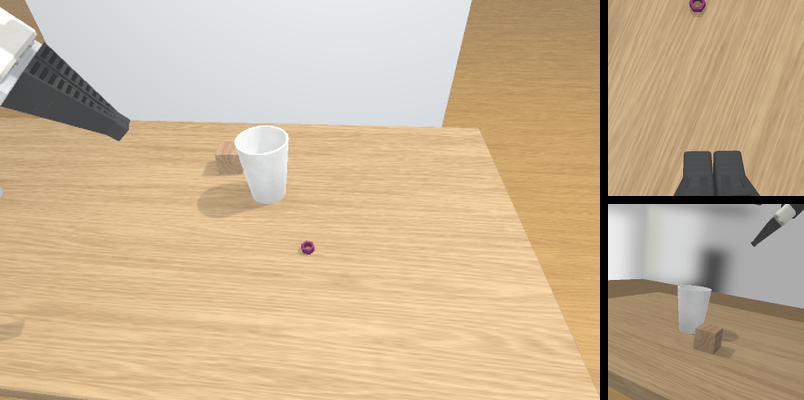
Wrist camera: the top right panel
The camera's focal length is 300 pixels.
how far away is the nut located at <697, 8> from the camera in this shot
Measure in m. 0.334 metres from the camera.
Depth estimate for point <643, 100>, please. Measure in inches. About 12.9 inches from the camera.
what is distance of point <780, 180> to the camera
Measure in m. 0.320 metres.
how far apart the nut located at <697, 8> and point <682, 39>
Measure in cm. That's roughly 3.7 centimetres.
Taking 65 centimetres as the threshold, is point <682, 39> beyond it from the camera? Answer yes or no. No
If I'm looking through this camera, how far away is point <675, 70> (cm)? The depth is 33.3 centimetres.
